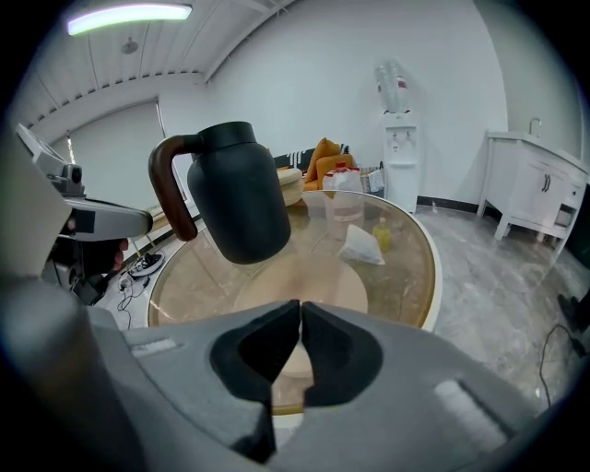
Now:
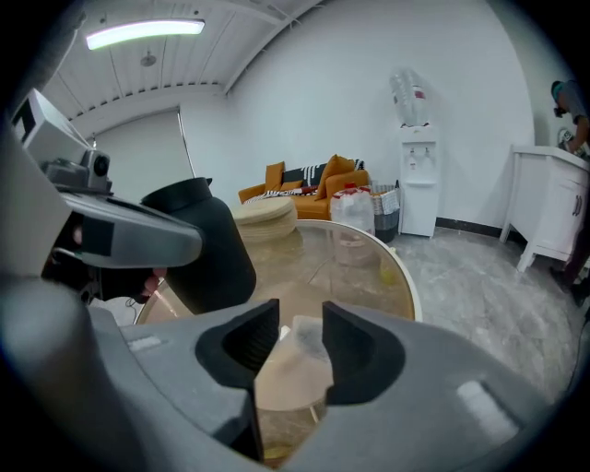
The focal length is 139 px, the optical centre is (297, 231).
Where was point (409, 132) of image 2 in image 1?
[392, 118]
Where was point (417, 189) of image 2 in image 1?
[399, 169]
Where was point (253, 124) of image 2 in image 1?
[235, 112]
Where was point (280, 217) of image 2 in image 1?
[290, 183]
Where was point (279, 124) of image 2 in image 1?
[263, 112]
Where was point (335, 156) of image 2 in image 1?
[324, 139]
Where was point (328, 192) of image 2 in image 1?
[319, 173]
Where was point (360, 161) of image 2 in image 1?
[345, 146]
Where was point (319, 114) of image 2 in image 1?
[304, 101]
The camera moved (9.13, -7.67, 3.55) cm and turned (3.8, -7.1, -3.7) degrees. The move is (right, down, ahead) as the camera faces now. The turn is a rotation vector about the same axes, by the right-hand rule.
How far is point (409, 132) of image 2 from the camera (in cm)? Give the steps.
Same point in image 1: (392, 118)
Lens distortion: too large to triangulate
Estimated depth ≈ 69.7 cm
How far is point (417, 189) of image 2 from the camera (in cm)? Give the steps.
Same point in image 1: (399, 169)
Lens distortion: too large to triangulate
Estimated depth ≈ 81.7 cm
